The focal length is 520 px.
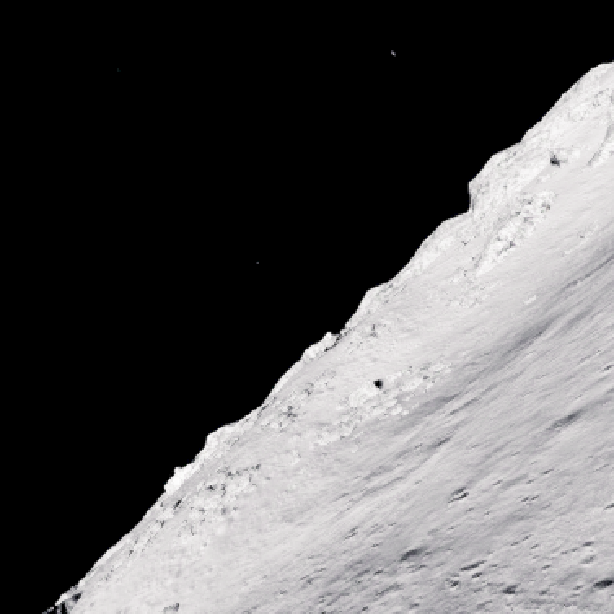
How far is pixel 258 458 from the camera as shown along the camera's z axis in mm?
42058

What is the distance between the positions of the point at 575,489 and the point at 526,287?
29.7 metres

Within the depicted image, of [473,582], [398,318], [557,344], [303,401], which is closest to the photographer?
[473,582]

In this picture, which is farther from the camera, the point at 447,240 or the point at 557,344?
the point at 447,240

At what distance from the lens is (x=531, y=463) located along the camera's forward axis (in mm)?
16473

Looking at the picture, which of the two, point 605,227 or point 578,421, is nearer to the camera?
point 578,421

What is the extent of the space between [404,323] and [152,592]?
1211 inches

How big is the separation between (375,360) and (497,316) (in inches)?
454

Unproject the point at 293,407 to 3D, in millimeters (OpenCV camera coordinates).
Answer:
(-1283, 9265, 48074)

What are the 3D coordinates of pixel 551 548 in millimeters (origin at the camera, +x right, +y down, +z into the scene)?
(5501, 5455, 12263)

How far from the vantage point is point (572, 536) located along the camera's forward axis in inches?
477

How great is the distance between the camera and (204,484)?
45.4m

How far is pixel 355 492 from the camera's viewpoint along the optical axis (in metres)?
27.8

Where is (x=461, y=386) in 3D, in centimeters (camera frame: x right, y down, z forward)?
(896, 465, 3106)

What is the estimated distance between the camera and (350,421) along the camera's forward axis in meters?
36.9

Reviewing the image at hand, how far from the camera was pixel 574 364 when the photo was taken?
21.0 metres

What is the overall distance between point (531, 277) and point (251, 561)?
2930cm

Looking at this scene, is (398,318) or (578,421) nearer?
(578,421)

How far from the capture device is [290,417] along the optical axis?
4507 centimetres

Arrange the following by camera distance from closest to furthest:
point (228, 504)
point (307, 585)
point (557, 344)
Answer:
point (307, 585), point (557, 344), point (228, 504)

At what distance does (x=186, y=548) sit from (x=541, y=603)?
102 feet

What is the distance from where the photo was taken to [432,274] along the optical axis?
59346 mm

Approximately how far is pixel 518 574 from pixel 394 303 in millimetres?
46694
